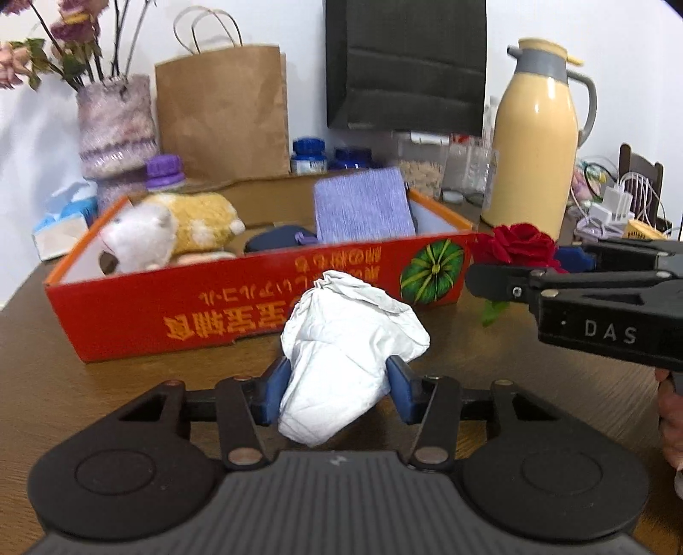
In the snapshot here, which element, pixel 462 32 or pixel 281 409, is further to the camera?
pixel 462 32

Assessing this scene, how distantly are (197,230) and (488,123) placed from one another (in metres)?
0.60

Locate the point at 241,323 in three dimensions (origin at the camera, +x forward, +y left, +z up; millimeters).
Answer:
(206, 66, -26)

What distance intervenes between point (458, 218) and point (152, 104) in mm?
496

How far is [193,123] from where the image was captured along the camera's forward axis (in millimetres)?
400

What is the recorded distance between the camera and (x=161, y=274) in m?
0.17

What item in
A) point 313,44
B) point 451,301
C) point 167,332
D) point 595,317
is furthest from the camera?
point 313,44

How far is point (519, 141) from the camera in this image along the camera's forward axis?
0.36 m

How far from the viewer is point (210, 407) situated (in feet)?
0.29

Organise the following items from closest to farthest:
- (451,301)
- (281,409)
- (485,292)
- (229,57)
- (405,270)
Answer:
(281,409) < (485,292) < (405,270) < (451,301) < (229,57)

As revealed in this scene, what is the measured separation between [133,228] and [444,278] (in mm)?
240

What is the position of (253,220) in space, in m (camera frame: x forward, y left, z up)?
(0.396, 0.111, 0.084)

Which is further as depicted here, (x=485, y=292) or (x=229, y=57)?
(x=229, y=57)

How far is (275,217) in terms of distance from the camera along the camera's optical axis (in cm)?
40.4

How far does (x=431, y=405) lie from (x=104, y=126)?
0.48 m

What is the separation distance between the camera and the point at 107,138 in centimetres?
31.5

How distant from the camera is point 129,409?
0.229ft

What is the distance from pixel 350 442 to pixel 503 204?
0.40 m

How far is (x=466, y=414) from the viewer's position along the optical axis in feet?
0.30

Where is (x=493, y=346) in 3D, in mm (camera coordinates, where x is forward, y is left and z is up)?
(219, -117, -47)

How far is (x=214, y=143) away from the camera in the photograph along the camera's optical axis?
418mm

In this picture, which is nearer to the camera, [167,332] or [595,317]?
[595,317]

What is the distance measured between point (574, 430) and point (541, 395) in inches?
5.87
